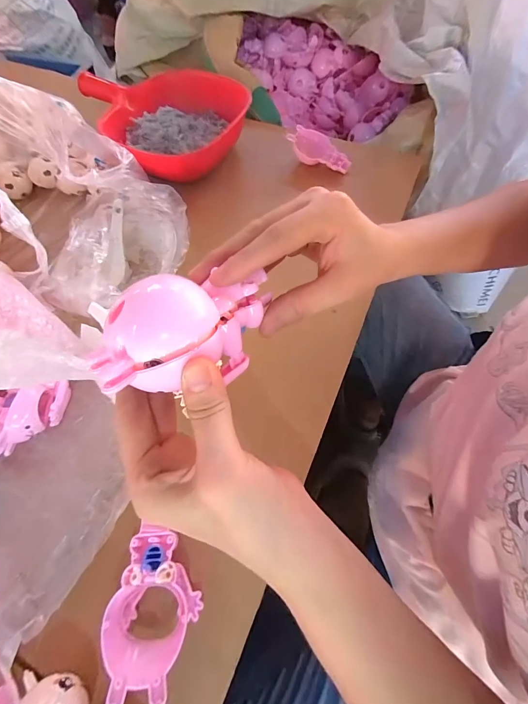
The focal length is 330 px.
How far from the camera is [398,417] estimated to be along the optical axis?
0.438 metres

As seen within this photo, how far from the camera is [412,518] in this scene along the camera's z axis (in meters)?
0.352

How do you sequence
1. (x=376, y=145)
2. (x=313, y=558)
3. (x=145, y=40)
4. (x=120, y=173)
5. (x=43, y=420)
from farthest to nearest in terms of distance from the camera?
(x=145, y=40), (x=376, y=145), (x=120, y=173), (x=43, y=420), (x=313, y=558)

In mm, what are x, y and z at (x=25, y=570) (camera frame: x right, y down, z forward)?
(-208, 183, 318)

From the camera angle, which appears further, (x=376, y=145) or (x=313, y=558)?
(x=376, y=145)

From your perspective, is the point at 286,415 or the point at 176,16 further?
the point at 176,16

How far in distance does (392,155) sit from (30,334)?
1.787 feet

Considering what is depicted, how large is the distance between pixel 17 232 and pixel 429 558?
1.657 feet

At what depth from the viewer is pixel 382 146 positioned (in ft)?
1.608

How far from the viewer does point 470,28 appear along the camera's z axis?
43.9 cm

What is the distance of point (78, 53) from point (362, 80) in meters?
0.825

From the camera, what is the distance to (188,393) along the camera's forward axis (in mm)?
161

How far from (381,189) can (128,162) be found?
1.210ft

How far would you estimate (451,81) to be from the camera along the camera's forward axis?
0.417m

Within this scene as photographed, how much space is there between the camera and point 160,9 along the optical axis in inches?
21.18

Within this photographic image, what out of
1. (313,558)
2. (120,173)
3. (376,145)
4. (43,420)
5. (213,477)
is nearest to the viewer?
(213,477)

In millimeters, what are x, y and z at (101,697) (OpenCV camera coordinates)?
(-124, 255, 294)

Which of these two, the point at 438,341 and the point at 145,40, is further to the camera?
the point at 145,40

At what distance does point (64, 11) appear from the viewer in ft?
2.448

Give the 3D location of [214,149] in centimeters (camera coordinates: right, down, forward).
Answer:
(-7.0, -28.6, 41.7)

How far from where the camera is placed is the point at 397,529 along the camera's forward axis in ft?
1.190

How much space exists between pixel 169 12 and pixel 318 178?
1.545 feet

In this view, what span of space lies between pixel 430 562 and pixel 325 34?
3.148 ft
